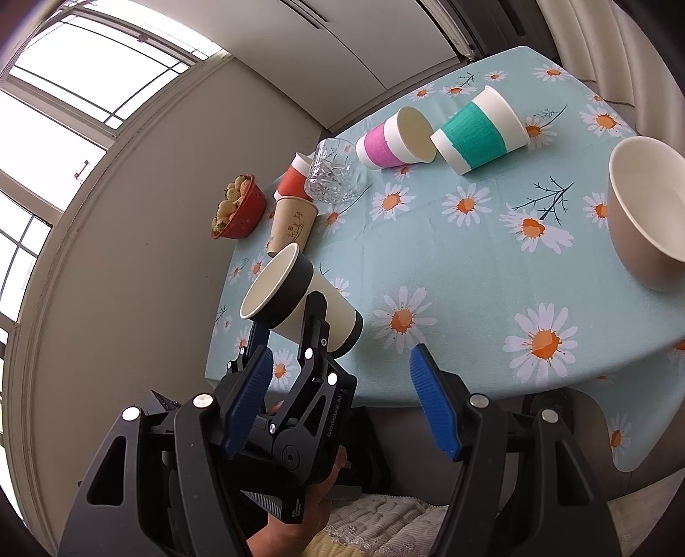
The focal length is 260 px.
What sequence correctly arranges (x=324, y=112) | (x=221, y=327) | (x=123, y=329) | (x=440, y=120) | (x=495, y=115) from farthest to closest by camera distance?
(x=324, y=112)
(x=123, y=329)
(x=221, y=327)
(x=440, y=120)
(x=495, y=115)

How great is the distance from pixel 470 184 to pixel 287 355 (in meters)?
0.304

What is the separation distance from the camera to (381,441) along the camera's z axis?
603mm

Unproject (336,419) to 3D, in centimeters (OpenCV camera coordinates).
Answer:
(-0.2, 8.1, 14.4)

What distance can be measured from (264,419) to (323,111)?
5.822 feet

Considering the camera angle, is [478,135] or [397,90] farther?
[397,90]

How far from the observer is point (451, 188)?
0.257 meters

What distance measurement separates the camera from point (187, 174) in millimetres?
825

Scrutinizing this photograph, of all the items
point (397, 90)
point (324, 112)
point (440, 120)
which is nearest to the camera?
point (440, 120)

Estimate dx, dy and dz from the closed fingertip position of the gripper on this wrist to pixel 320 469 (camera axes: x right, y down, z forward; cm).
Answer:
(-1.3, 7.5, 0.2)

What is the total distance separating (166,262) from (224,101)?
89.4cm

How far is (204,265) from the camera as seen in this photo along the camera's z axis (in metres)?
0.840

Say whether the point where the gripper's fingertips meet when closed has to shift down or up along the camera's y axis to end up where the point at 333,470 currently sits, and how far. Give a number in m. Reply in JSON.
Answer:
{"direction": "down", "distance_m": 0.096}

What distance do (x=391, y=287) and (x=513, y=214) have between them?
143mm

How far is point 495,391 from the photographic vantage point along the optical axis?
0.160m

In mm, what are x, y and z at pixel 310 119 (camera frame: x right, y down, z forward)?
(-196, -1106, 1506)

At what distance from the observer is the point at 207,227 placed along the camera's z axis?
0.871m

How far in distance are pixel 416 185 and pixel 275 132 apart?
1.272 metres

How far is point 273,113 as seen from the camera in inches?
49.28

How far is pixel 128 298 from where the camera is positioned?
60.8cm

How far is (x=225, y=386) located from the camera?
0.279 ft

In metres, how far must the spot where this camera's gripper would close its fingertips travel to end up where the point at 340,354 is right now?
0.105

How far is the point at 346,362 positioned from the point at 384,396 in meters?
0.059

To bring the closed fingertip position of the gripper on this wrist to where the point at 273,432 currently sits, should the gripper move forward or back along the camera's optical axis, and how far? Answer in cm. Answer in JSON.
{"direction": "forward", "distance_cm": 2.9}

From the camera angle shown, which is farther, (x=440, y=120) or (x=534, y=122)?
(x=440, y=120)

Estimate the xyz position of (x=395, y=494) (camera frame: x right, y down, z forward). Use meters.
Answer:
(0.142, 0.531, 0.502)

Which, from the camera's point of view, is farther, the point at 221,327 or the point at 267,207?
the point at 267,207
